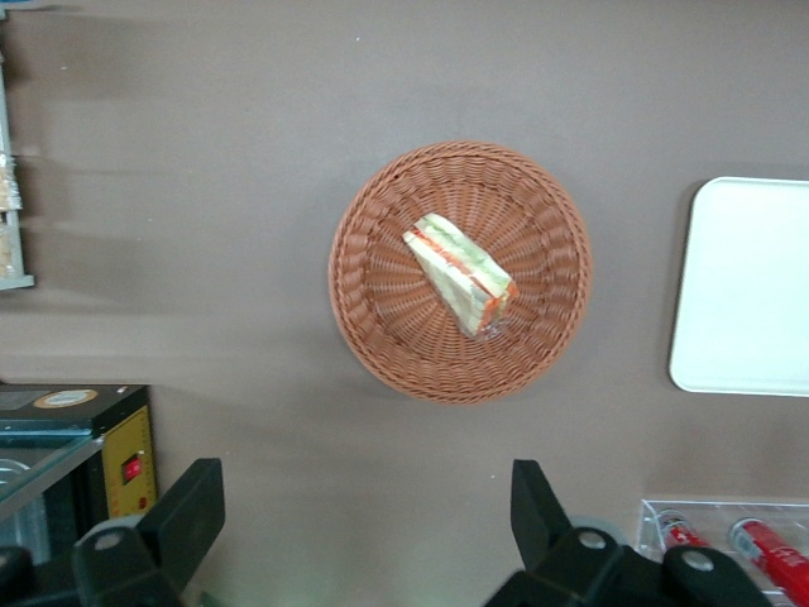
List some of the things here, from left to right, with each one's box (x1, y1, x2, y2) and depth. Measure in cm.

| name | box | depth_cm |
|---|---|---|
| black and yellow machine | [0, 384, 158, 563] | 47.9 |
| light gray rack | [0, 70, 34, 291] | 57.4 |
| round wicker basket | [329, 142, 592, 403] | 59.5 |
| wrapped sandwich | [403, 214, 518, 338] | 48.9 |
| clear plastic container | [637, 500, 809, 607] | 64.9 |
| red soda can | [657, 510, 710, 550] | 61.4 |
| white tray | [670, 177, 809, 396] | 61.1 |
| red soda can | [729, 518, 809, 607] | 56.9 |

